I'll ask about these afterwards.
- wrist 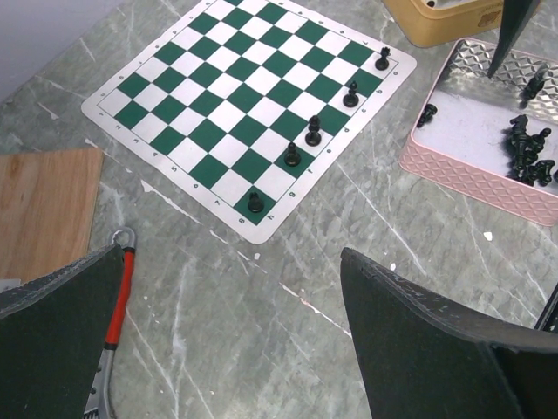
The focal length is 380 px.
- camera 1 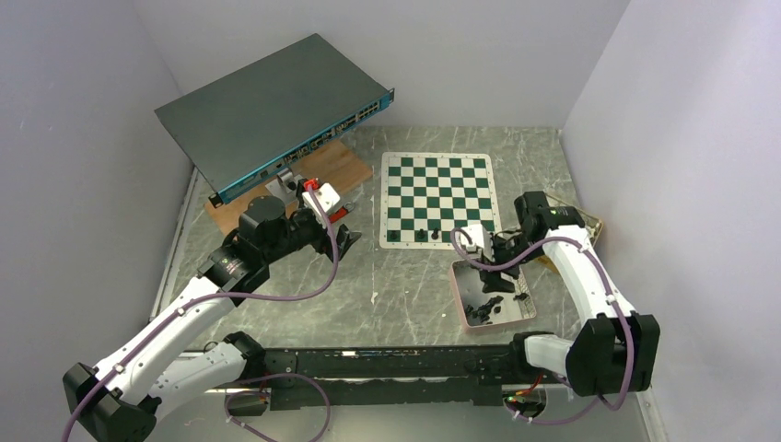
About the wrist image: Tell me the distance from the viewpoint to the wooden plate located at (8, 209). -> 43.2 cm
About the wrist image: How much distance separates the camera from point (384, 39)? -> 53.7 cm
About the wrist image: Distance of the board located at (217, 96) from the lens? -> 50.5 cm
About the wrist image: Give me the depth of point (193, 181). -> 45.1 cm
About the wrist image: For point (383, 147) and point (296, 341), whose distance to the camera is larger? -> Point (383, 147)
